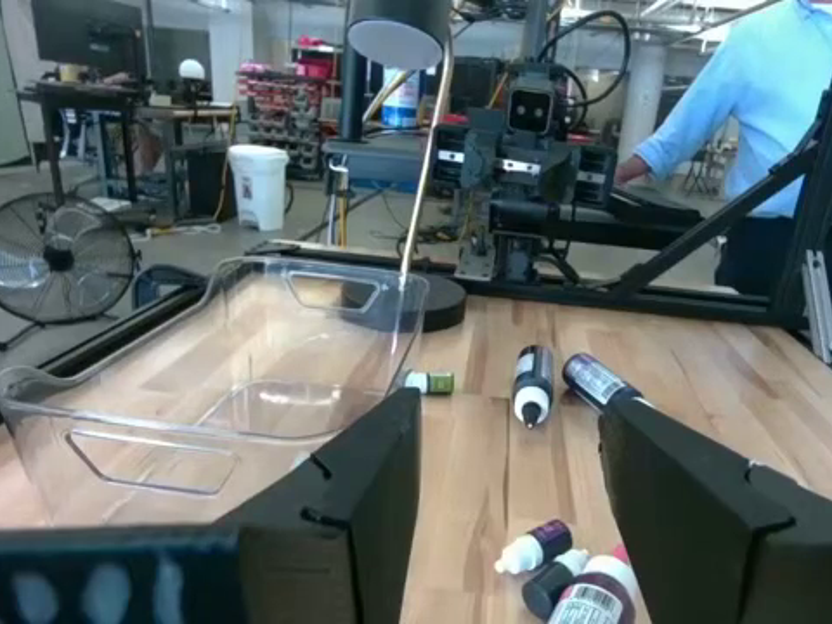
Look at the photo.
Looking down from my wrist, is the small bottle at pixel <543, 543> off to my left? nope
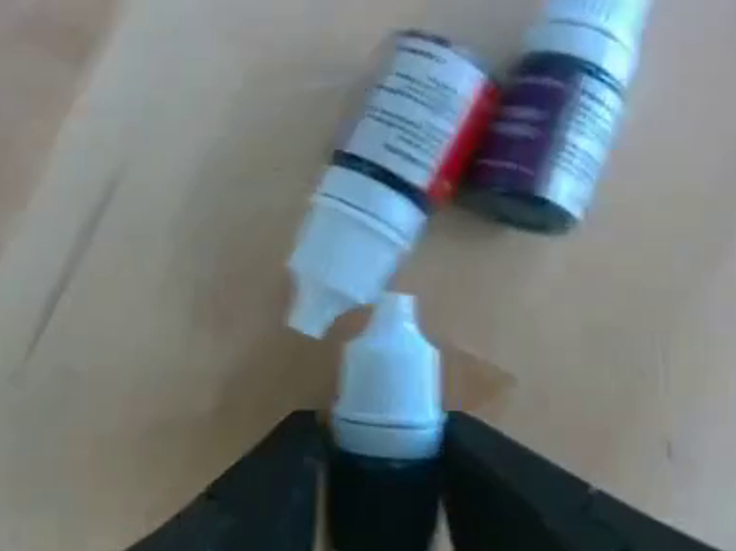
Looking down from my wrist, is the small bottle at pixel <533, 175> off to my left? nope
